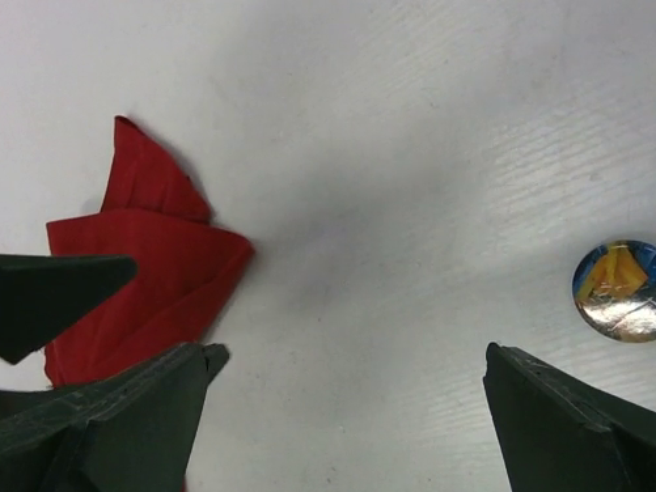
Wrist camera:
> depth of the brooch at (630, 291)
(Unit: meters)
Roughly 0.204 meters.
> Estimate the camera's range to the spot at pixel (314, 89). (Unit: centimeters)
It's about 28.8 centimeters away.
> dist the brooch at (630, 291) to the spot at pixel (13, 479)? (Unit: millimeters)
Approximately 215 millimeters.
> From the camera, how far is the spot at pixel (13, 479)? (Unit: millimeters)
63 millimeters.
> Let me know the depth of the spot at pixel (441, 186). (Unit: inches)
The spot at pixel (441, 186) sits about 9.9 inches away.
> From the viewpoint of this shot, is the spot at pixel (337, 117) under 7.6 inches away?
No.
